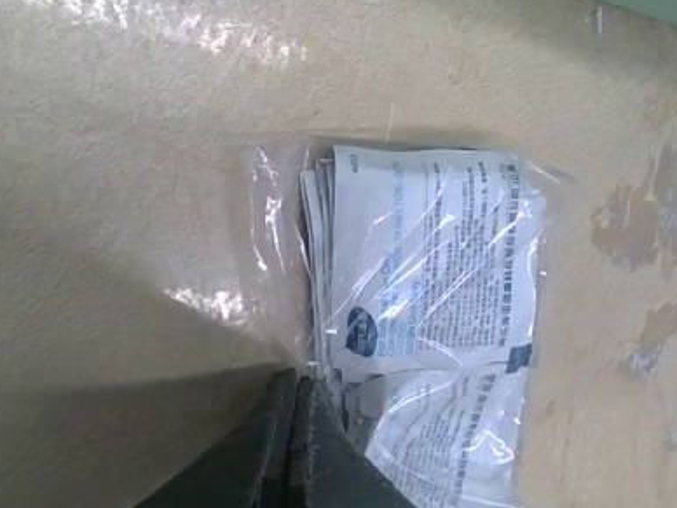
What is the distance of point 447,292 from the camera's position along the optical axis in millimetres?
150

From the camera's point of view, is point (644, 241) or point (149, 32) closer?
point (149, 32)

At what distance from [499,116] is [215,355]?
0.296 ft

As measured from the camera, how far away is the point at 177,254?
0.429 feet

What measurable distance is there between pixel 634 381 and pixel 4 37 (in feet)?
0.694

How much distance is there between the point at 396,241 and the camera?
14.4 centimetres

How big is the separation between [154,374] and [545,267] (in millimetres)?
113

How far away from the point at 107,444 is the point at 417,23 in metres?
0.109

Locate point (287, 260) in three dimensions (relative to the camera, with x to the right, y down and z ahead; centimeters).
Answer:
(-1.1, 0.2, 14.5)

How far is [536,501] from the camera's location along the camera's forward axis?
21.5 centimetres

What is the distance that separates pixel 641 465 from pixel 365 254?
16.7 cm

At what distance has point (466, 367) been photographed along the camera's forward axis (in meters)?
0.157

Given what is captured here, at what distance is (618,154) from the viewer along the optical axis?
198 millimetres

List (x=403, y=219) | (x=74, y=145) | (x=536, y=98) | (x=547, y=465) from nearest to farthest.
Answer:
(x=74, y=145) → (x=403, y=219) → (x=536, y=98) → (x=547, y=465)

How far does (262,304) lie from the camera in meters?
0.144

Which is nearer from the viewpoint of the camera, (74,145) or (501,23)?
(74,145)

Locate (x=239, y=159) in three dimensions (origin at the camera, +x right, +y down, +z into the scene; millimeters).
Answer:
(-19, -18, 134)

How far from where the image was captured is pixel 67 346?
12.3 centimetres

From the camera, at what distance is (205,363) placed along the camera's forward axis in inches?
5.48

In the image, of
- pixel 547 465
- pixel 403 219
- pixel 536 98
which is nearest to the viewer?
pixel 403 219

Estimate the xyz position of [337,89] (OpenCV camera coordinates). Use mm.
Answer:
(0, -34, 143)

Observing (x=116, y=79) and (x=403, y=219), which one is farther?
(x=403, y=219)

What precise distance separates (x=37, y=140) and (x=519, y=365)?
11.7 cm
